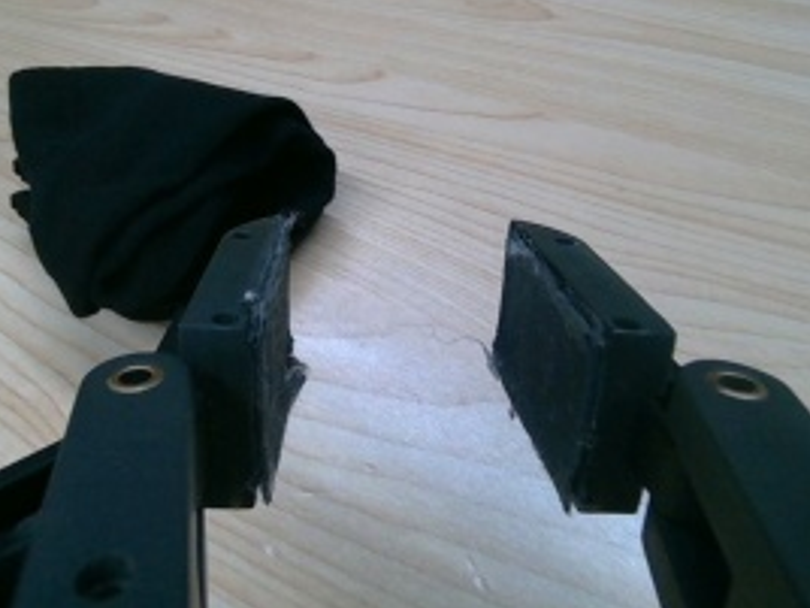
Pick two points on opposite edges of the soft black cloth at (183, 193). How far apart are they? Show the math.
Real span ~ 8.9 cm
Endpoints: (22, 193), (330, 193)
Span in the image = 330 - 22 = 308 px
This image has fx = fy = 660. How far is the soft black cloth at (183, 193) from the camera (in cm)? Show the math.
Distance = focal length * real span / span in the image = 660 * 8.9 / 308 = 19.1 cm
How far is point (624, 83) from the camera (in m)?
0.238
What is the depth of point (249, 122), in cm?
18.1
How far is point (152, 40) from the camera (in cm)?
30.0
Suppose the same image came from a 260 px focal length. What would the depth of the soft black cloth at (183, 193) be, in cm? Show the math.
Distance = focal length * real span / span in the image = 260 * 8.9 / 308 = 7.5 cm
